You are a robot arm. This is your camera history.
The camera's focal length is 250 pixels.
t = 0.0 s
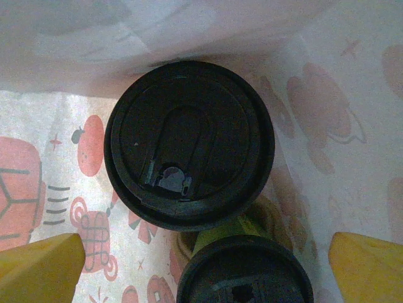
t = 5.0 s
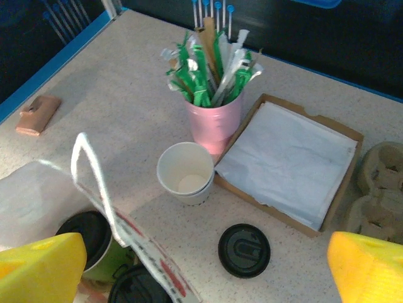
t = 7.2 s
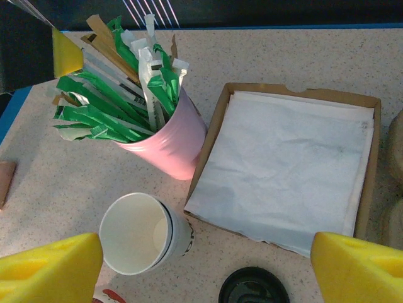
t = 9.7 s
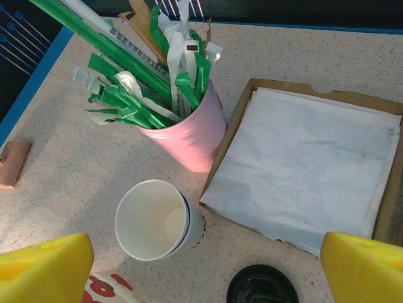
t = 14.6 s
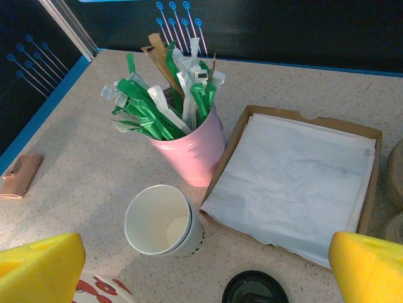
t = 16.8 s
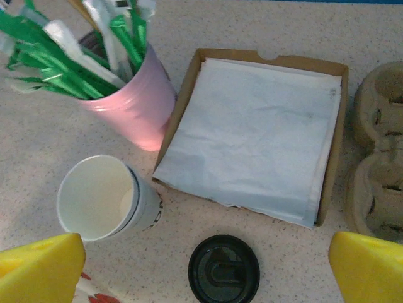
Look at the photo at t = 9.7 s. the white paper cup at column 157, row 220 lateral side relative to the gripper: left
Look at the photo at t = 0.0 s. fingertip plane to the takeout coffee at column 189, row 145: 0.037 metres
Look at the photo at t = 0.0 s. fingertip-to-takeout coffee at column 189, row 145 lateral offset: 0.008 metres to the left
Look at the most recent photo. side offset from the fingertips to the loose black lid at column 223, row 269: 0.024 metres to the right
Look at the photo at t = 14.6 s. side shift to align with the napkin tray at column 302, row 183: 0.150 metres to the right
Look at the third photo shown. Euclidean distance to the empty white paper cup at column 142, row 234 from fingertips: 0.280 metres
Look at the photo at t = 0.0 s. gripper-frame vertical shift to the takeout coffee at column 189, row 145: 0.025 metres up
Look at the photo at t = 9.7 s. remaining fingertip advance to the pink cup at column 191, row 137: 0.212 metres
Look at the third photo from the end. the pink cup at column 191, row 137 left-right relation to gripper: left
